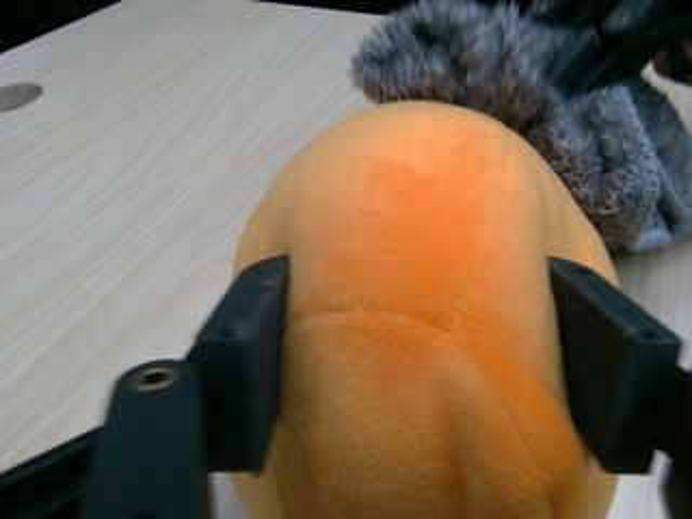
- camera range to the spot at 593,308: 7.5 cm
- distance from camera to the spot at 132,251: 24.1 cm
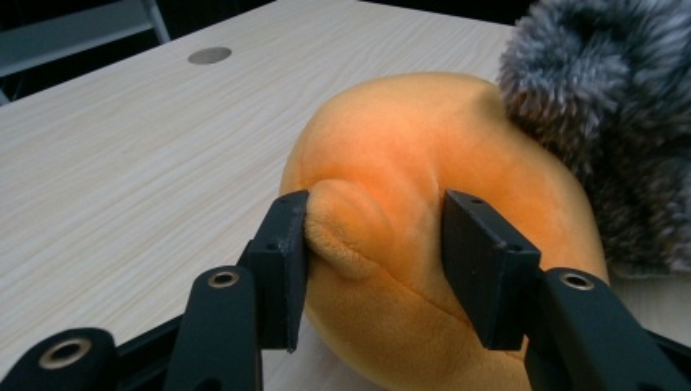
- camera range to the spot at 546,74: 10.3 cm
- distance from camera to the spot at 167,132: 29.2 cm
